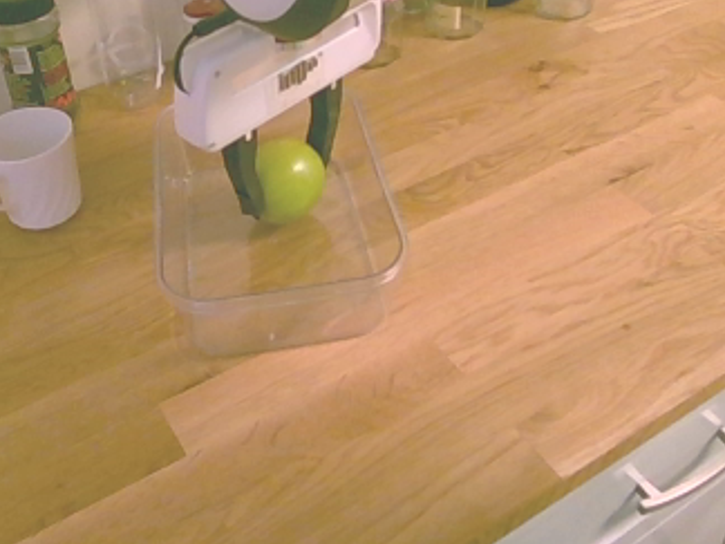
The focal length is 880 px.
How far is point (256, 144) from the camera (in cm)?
68.1
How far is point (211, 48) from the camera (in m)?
0.610
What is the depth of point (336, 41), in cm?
69.4
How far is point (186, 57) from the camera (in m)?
0.598
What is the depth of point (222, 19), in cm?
61.0
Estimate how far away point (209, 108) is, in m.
0.614
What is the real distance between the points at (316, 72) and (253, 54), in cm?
7.9
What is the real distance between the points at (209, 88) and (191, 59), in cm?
2.3
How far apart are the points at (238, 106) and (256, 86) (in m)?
0.021
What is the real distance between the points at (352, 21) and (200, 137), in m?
0.166
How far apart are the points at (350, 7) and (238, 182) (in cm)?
25.6
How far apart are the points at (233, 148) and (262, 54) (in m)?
0.087
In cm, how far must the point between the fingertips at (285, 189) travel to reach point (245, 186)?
5.5
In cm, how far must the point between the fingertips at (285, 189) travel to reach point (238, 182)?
5.6
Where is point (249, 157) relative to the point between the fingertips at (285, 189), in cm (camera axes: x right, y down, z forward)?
-2.5, -2.7, -7.3
